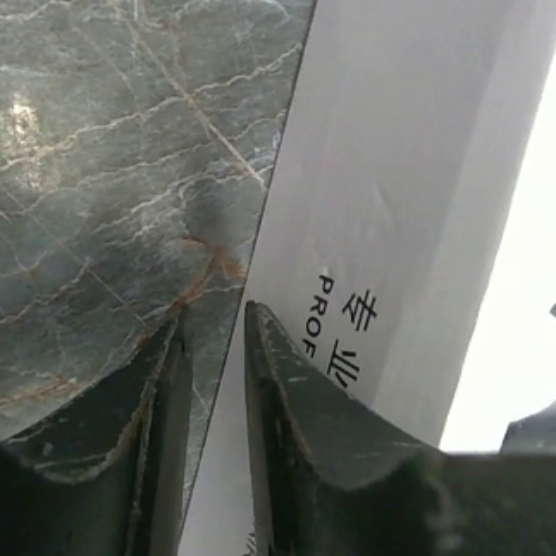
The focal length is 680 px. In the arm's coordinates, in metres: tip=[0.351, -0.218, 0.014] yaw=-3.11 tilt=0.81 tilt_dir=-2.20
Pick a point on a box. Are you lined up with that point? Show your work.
Box: pixel (532, 62)
Going straight down, the gripper lands at: (200, 311)
Error right in the picture ~ 0.026 m
Error up in the picture ~ 0.056 m
Picture right, in the arm's axes = (cos(yaw), sin(yaw)) = (cos(-3.11), sin(-3.11)) = (-1.000, -0.032)
Picture up, in the arm's axes = (-sin(yaw), cos(yaw)) = (0.032, -1.000)
Move = error right * picture right + error up * picture up = 0.026 * (-1.000, -0.032) + 0.056 * (0.032, -1.000) = (-0.024, -0.057) m
Target = tip + move = (0.351, -0.218) + (-0.024, -0.057) = (0.327, -0.275) m
Length of the move = sqrt((-0.024)**2 + (-0.057)**2) = 0.062 m
Lined up (within 0.02 m)? 0.062 >= 0.02, so no
